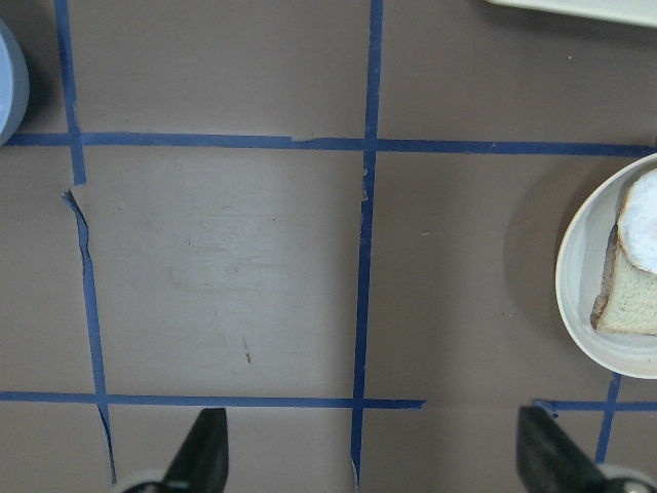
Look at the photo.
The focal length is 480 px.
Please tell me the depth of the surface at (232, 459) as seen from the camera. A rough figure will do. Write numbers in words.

Forty-six centimetres

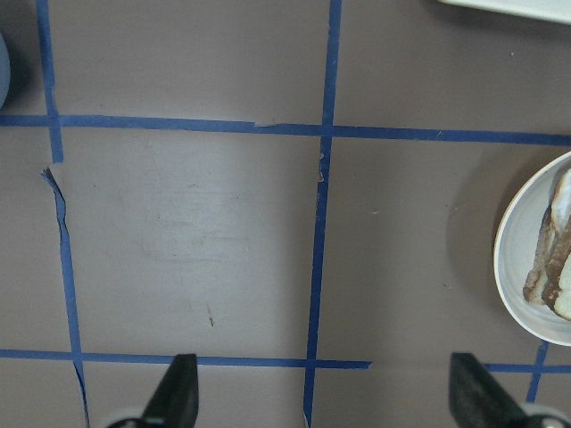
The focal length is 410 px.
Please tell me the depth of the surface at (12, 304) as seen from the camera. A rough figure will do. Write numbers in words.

Forty-one centimetres

